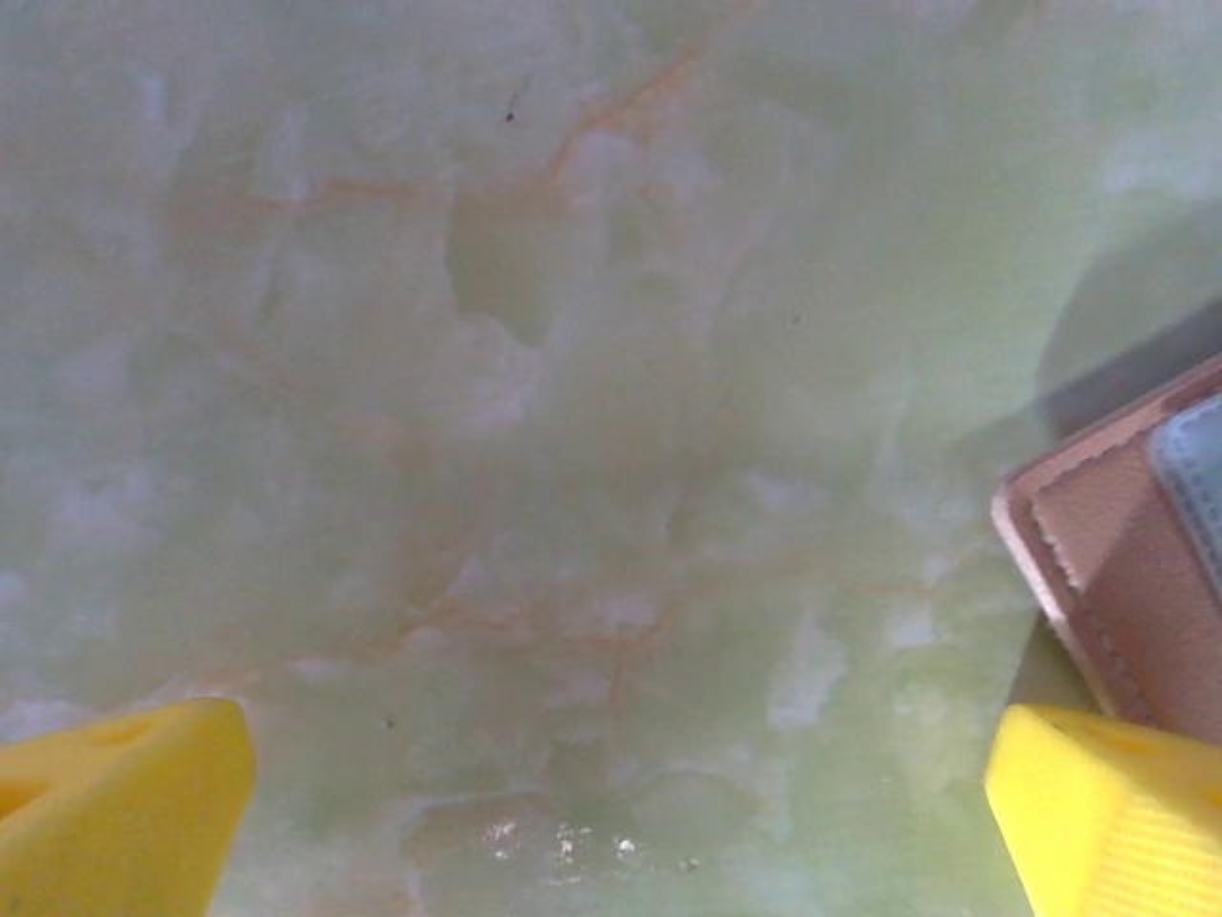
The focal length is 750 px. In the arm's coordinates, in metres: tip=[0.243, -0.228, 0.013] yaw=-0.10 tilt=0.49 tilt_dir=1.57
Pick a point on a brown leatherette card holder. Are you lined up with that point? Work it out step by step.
Brown leatherette card holder: pixel (1089, 520)
Spot straight below the gripper: (620, 687)
Error right in the image ~ 0.057 m
Error up in the image ~ 0.022 m
Image right, in the arm's axes = (cos(yaw), sin(yaw)) = (cos(-0.10), sin(-0.10)) = (0.995, -0.100)
Image up, in the arm's axes = (-sin(yaw), cos(yaw)) = (0.100, 0.995)
Move = error right * image right + error up * image up = 0.057 * (0.995, -0.100) + 0.022 * (0.100, 0.995) = (0.059, 0.016) m
New position = tip + move = (0.243, -0.228) + (0.059, 0.016) = (0.302, -0.212) m
Distance to move = sqrt(0.059**2 + 0.016**2) = 0.061 m
Lined up (within 0.02 m)? 0.061 >= 0.02, so no
